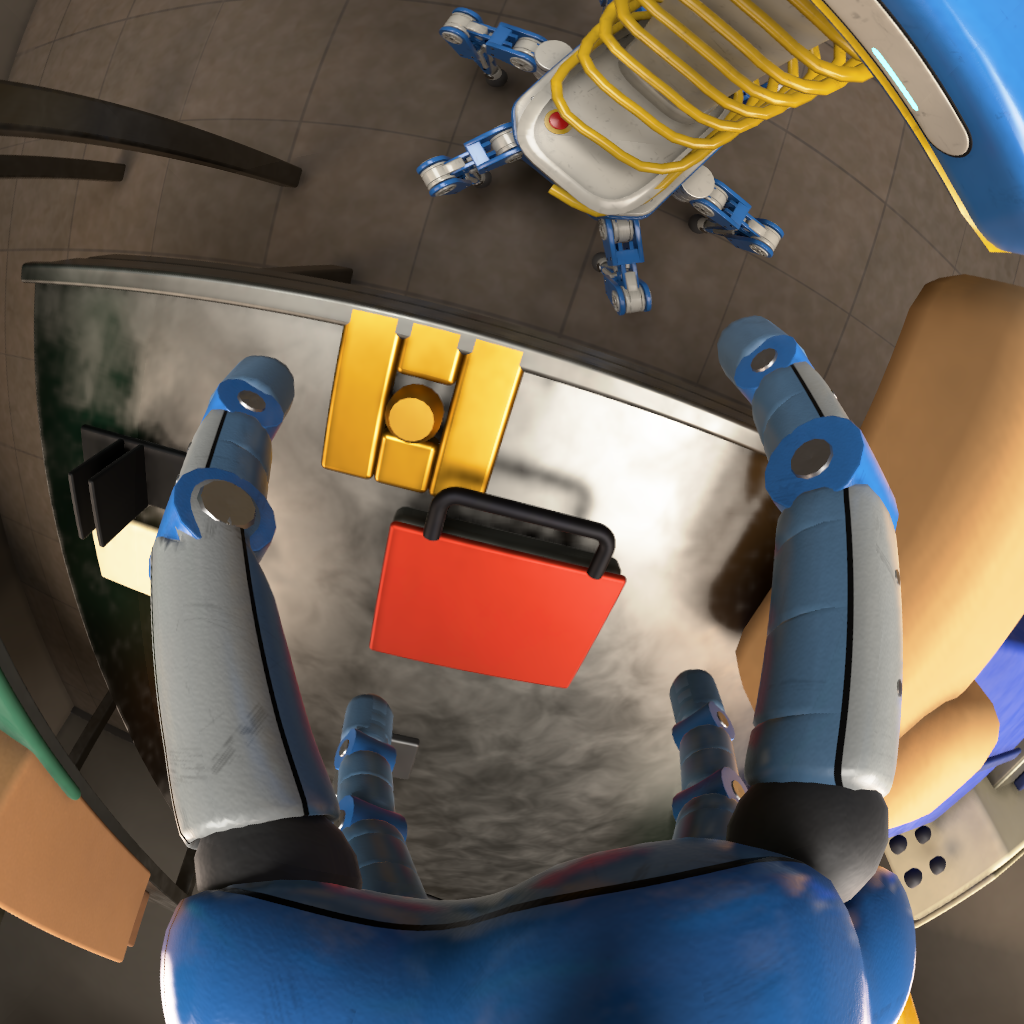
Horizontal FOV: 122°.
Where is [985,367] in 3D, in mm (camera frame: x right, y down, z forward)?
(288, -88, 181)

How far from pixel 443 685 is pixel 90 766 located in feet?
8.924

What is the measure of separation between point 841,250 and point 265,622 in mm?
1404

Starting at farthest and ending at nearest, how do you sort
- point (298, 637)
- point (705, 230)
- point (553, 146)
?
point (705, 230), point (553, 146), point (298, 637)

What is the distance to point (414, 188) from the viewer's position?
0.860 m

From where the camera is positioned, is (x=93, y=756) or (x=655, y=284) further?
(x=93, y=756)

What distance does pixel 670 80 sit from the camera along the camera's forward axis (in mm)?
476

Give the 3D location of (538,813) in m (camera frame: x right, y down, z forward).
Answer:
(0.038, 0.438, 0.602)

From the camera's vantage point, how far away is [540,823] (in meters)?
0.621

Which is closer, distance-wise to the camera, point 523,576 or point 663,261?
point 523,576

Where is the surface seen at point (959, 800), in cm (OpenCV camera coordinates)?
(100.4, 64.7, 59.5)

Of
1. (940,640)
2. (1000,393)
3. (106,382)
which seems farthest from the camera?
(106,382)

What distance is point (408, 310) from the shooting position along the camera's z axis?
280mm

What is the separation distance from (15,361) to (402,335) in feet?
5.783

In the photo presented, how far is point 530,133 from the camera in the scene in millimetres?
591

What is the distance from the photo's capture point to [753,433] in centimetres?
31.3

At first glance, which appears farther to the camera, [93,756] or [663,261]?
[93,756]

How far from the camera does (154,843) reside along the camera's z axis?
146.1 centimetres

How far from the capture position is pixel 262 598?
57 mm

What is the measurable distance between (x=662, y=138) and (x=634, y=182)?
0.101 meters

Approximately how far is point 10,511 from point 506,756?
2.168m

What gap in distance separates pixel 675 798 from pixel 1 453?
2.230 meters

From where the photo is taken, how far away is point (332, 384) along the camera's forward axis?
0.308 m
